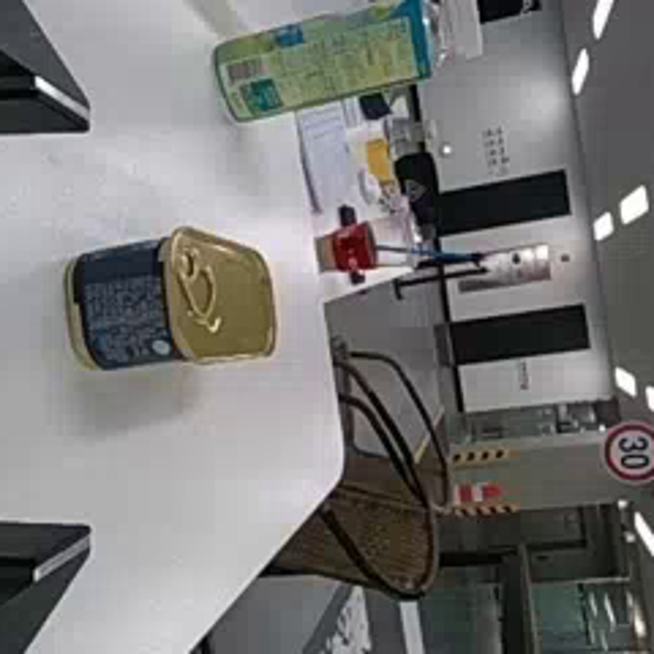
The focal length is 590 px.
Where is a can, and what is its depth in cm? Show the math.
Location: (170, 295)
Endpoints: (165, 242), (176, 361)
Size in the image = sqrt((176 - 165)**2 + (361 - 242)**2) = 120 px
Physical size ~ 4.6 cm
Distance from the camera = focal length * physical size / size in the image = 590 * 4.6 / 120 = 22.6 cm
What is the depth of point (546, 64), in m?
8.33
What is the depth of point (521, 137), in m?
8.51
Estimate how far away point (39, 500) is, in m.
0.22
